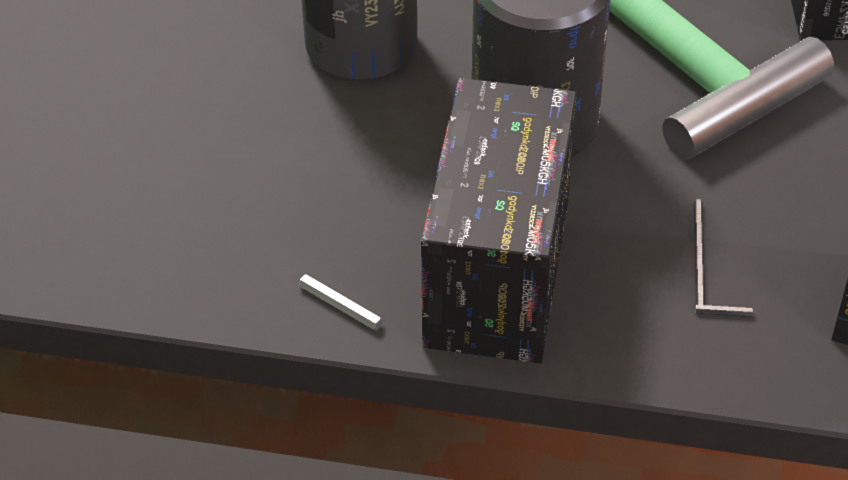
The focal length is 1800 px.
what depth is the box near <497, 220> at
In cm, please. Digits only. 87.9
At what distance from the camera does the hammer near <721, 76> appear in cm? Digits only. 103.6
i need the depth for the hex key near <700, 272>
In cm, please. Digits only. 96.3
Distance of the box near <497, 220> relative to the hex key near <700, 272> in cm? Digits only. 14.3
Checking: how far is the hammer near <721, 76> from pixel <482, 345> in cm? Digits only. 23.3
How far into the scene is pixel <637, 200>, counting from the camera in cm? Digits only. 100.4
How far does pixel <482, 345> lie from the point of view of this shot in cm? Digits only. 92.5
